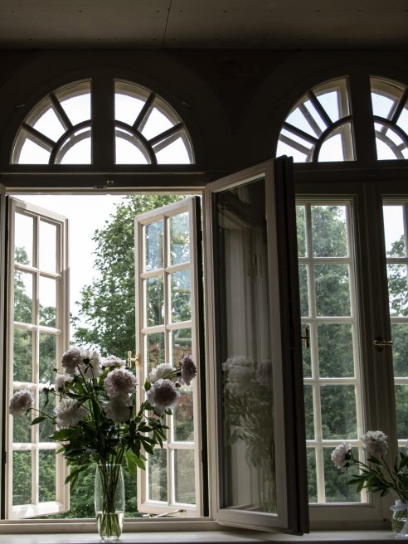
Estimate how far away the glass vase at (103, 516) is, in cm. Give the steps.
Edges: (108, 464), (108, 542)
Physical size ≈ 36.8 cm
Apparent size = 542 - 464 = 78 px
Focal length ≈ 720 px
Depth = focal length · physical size / apparent size = 720 · 36.8 / 78 = 339.7 cm
